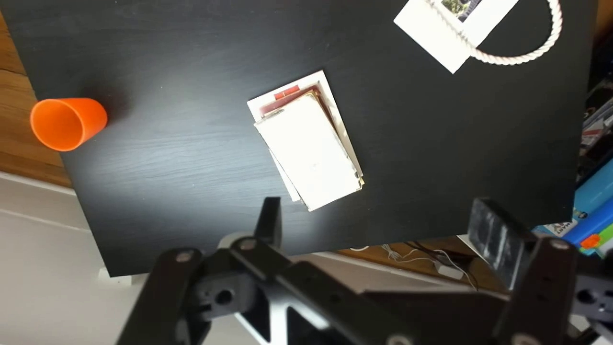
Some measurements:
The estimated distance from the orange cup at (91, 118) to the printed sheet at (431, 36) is 537 millimetres.
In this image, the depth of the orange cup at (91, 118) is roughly 540 millimetres.
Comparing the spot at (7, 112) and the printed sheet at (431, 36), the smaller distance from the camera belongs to the printed sheet at (431, 36).
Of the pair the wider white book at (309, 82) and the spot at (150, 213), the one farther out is the spot at (150, 213).
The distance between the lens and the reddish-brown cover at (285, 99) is 572 millimetres.
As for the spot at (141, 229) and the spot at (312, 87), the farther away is the spot at (141, 229).
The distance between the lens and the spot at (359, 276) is 1261 millimetres.
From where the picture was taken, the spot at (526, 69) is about 554 millimetres away.
